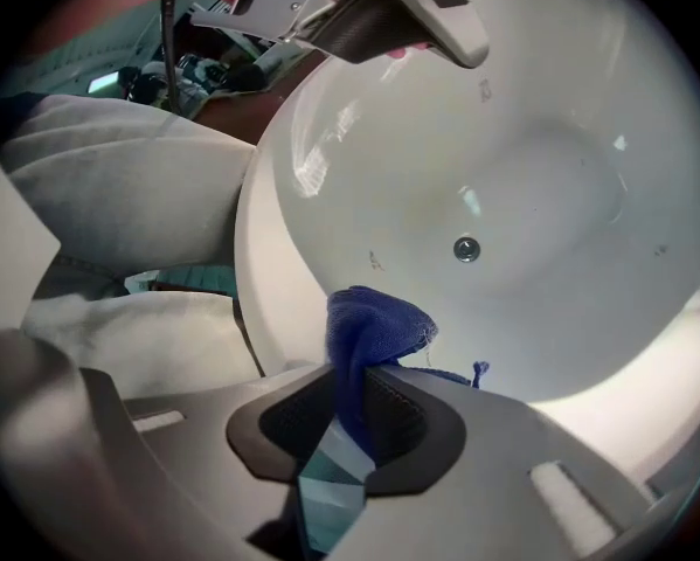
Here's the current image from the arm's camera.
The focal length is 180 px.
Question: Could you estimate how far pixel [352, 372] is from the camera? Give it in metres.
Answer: 0.096 m, roughly.

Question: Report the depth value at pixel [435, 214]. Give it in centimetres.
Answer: 42.5 cm from the camera.

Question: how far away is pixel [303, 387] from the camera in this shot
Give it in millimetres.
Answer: That's 74 mm.

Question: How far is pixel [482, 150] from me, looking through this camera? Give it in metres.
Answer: The depth is 0.363 m.

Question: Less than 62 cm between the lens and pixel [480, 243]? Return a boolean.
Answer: True

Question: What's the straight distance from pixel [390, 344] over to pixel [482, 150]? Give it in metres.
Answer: Estimated: 0.604 m.

